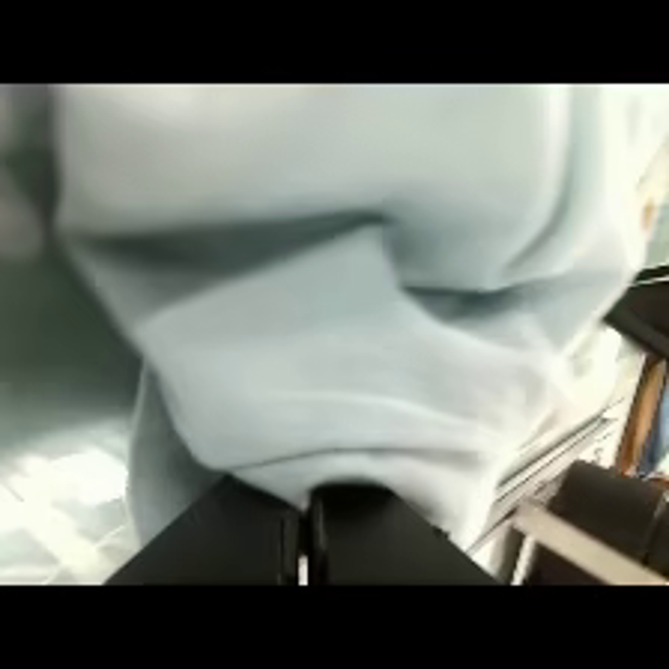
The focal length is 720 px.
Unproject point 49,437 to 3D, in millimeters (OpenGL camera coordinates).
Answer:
(-59, -21, -163)

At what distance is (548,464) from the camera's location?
21.97 inches

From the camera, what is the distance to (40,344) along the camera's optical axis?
15.5cm

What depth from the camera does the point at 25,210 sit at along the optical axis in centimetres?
14.3

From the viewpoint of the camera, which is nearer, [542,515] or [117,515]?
[117,515]

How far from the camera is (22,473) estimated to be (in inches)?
6.28

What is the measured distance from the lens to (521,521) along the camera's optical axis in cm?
50.7

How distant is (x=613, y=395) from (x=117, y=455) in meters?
0.63

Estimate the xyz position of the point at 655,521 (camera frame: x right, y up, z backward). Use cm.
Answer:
(24.5, -12.5, -51.0)

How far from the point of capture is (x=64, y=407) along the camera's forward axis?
0.538 ft

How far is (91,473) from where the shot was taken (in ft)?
0.57

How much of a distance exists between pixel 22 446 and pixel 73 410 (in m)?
0.01

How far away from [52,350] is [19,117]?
0.05 meters

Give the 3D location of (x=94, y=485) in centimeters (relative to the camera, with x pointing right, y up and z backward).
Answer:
(-5.3, -3.4, -17.6)

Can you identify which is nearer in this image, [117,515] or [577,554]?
[117,515]

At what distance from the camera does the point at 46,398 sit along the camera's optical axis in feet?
0.52

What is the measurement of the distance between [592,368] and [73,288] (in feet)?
1.77

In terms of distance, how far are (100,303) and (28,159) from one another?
3.6 centimetres

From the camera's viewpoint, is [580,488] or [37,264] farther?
[580,488]

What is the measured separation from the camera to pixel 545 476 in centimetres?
55.3

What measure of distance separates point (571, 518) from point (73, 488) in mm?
463
